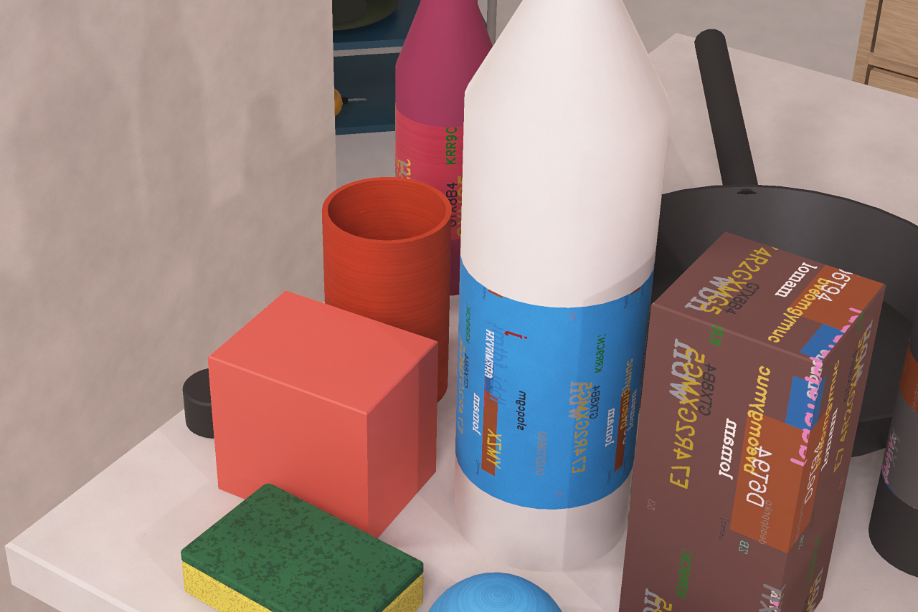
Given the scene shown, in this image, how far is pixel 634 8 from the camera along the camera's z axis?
336.6 cm

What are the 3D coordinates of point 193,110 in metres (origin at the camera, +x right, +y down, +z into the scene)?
(-0.227, -0.167, 1.382)

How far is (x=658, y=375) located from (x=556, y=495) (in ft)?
0.364

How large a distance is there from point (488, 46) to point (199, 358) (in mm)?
681

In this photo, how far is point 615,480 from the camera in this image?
77.1 centimetres

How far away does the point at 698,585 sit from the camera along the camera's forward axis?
0.716 metres

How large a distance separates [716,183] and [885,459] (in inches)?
14.05

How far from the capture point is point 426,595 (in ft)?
2.525

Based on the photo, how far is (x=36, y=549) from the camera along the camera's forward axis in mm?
791

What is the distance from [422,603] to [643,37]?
260.6 centimetres

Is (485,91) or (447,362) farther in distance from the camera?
(447,362)

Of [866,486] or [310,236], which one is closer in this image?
[866,486]

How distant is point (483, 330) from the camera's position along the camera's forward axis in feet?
2.371

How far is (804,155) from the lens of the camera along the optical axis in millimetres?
1138

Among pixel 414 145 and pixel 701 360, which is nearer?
pixel 701 360

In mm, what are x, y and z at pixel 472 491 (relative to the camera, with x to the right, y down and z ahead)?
(7, 89, 780)

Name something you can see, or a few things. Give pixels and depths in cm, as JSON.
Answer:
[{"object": "box", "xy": [325, 410], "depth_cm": 76.0}]

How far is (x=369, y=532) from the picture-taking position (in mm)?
790
